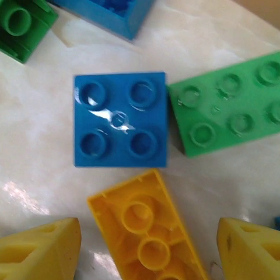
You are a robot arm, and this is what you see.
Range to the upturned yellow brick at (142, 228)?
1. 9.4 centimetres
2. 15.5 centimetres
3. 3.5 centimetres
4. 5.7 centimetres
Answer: 1
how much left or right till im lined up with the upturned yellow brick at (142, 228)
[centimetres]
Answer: 0.3 centimetres left.
